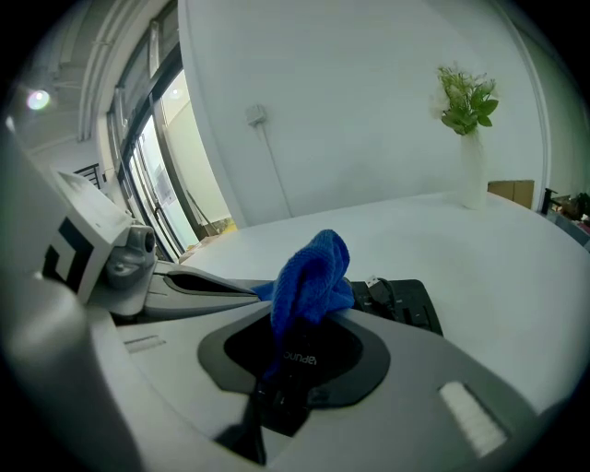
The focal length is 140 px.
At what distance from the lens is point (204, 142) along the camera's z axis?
23.97 inches

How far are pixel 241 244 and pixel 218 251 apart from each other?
0.338 ft

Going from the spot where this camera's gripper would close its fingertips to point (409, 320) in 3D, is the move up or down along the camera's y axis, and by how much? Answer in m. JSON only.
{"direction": "down", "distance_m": 0.018}

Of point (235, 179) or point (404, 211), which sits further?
point (235, 179)

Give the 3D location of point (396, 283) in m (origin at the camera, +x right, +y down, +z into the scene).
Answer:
(0.098, 0.050, 0.115)

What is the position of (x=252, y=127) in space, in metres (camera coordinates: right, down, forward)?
(-0.211, -0.492, 0.546)

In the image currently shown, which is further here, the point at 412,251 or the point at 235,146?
the point at 235,146

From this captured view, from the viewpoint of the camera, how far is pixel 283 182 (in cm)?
63.7

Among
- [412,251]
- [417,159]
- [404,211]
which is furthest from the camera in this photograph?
[417,159]

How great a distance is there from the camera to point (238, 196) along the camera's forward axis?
73.0 cm

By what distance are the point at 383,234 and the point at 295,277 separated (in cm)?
24.2

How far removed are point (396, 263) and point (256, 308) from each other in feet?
0.626

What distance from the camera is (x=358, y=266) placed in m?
0.196

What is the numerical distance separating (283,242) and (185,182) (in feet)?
5.078

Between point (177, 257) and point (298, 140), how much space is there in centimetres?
252.7

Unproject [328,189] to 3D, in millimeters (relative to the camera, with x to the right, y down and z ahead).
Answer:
(139, -191, 594)

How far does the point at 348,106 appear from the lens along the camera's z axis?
41.5cm

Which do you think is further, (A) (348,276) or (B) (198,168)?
(B) (198,168)

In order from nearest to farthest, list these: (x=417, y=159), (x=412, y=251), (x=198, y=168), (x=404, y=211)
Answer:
(x=412, y=251) < (x=404, y=211) < (x=417, y=159) < (x=198, y=168)

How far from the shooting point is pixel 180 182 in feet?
3.985

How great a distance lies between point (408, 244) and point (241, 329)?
9.99 inches

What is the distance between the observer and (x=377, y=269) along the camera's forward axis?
0.579ft

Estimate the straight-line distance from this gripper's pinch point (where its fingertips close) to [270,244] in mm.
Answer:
281

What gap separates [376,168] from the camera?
1.623 feet

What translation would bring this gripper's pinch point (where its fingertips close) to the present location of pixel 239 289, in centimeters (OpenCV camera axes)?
(-5.0, 0.3, 1.9)

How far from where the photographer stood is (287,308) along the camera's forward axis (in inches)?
2.89

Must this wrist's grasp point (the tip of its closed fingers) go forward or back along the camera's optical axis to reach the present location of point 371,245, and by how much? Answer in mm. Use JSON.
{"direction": "forward", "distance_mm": 125}
